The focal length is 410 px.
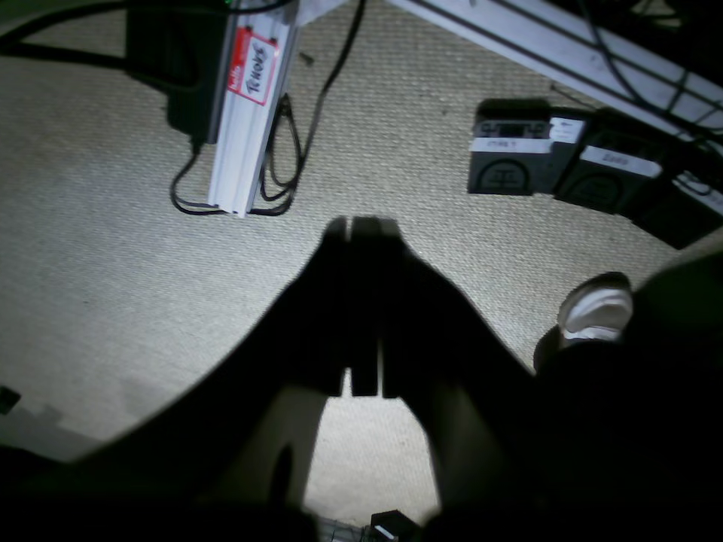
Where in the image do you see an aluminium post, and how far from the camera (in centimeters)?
(247,112), 53.9 centimeters

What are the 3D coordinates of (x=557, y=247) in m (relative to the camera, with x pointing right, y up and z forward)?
(0.320, 0.039, 0.664)

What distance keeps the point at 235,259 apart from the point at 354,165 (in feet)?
1.00

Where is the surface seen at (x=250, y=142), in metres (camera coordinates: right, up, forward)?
(-0.151, 0.175, 0.565)

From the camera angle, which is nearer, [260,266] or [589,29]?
[589,29]

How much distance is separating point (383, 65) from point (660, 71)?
1.027 ft

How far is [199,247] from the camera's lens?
0.78 metres

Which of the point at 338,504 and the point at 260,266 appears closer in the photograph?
the point at 260,266

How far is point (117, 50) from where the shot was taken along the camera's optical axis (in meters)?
0.58

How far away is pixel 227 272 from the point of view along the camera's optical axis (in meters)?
0.81

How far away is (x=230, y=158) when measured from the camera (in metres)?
0.58

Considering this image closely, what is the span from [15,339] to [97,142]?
0.71m

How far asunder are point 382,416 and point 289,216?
0.53 m

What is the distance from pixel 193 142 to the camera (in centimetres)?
64.5

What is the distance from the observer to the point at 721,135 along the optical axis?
45.1 centimetres

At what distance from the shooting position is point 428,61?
52.3 cm

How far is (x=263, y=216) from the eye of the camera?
27.97 inches

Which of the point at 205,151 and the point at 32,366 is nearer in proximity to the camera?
the point at 205,151
